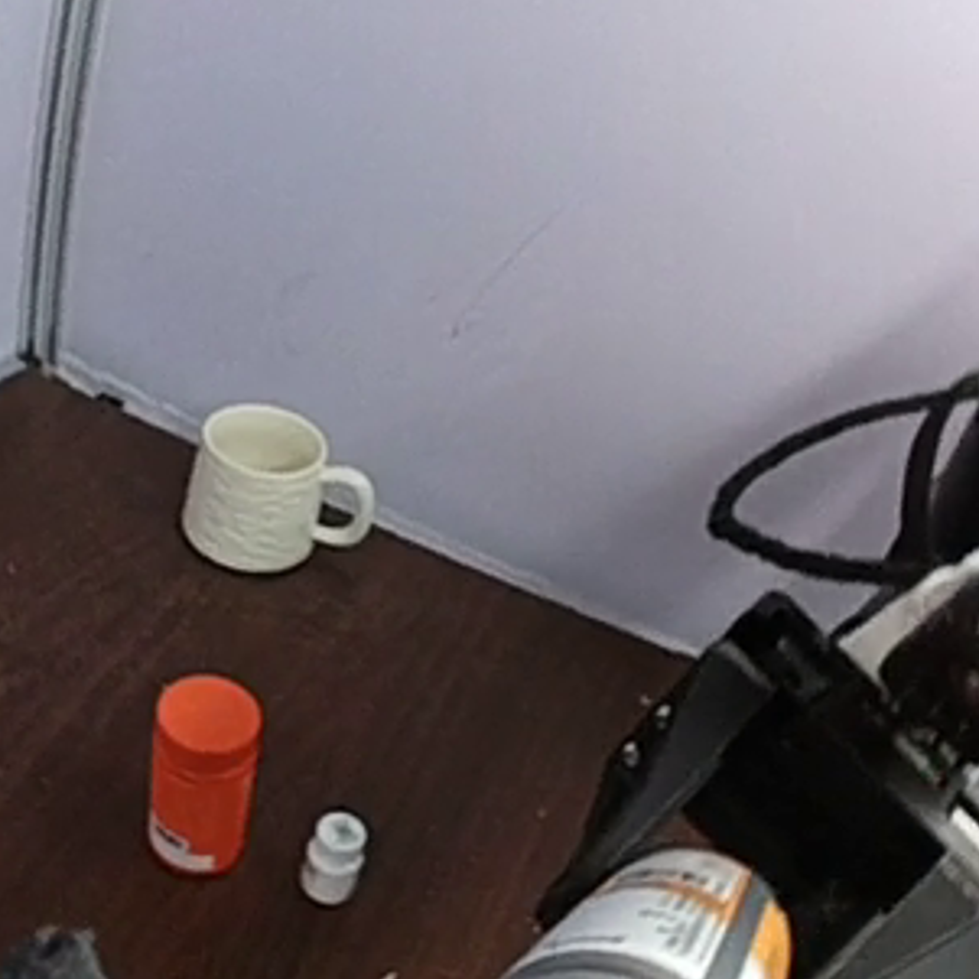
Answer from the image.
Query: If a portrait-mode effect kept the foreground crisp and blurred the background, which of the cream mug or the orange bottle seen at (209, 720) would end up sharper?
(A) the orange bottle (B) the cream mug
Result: (A) the orange bottle
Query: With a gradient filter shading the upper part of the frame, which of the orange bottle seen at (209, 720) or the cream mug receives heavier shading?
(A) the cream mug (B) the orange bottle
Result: (A) the cream mug
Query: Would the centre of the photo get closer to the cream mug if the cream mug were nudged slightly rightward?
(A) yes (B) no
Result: (A) yes
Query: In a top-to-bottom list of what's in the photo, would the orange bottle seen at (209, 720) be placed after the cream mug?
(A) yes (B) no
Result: (A) yes
